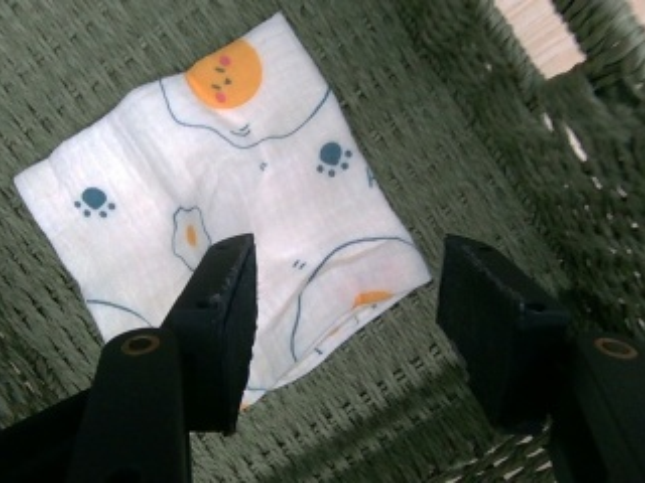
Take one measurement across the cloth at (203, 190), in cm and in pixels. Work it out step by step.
Physical size ~ 14.7 cm
Edges: (143, 87), (307, 369)
Size in pixels = sqrt((307 - 143)**2 + (369 - 87)**2) = 326 px
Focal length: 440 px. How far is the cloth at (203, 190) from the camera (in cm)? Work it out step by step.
Depth = focal length * physical size / size in pixels = 440 * 14.7 / 326 = 19.8 cm
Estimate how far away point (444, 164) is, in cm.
21.2
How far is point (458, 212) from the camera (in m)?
0.214
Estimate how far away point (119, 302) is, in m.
0.208
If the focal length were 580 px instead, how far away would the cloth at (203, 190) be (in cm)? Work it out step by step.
Depth = focal length * physical size / size in pixels = 580 * 14.7 / 326 = 26.2 cm
